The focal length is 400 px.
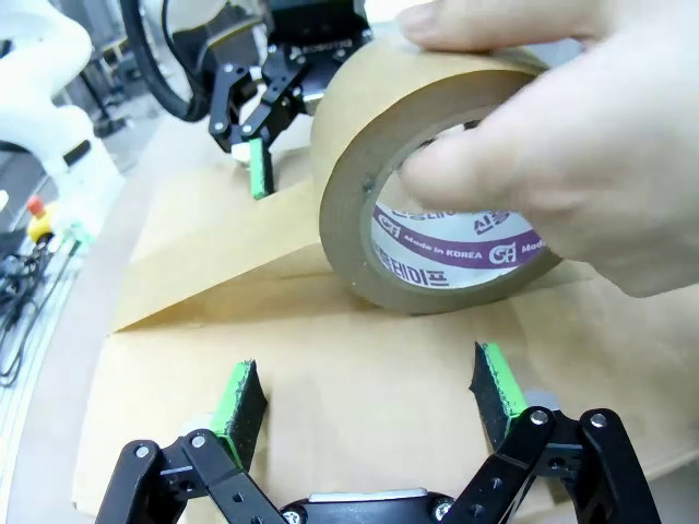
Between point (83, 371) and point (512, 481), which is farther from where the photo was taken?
point (83, 371)

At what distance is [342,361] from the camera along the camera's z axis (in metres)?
0.16

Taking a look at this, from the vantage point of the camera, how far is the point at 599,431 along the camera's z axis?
8.2 centimetres

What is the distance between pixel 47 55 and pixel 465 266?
0.65 metres

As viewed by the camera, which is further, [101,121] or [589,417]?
[101,121]

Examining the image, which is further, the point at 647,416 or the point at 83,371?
the point at 83,371

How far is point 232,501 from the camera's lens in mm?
75

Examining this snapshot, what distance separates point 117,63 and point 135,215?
358.8 cm

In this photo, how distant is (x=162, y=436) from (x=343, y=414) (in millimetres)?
76

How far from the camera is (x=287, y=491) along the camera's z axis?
0.412ft

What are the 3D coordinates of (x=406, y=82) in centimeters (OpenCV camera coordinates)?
(1.6, -5.2, 10.2)

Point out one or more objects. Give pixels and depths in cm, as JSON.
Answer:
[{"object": "roll", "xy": [352, 197], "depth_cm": 12.2}]

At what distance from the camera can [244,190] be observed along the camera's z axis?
251 mm

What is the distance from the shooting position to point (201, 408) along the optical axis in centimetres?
14.8

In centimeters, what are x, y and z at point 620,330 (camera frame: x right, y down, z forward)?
(11.4, 2.5, 13.9)

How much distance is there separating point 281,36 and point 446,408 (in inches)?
8.79

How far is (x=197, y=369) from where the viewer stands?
0.525ft

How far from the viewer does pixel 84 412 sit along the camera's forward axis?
0.27 meters
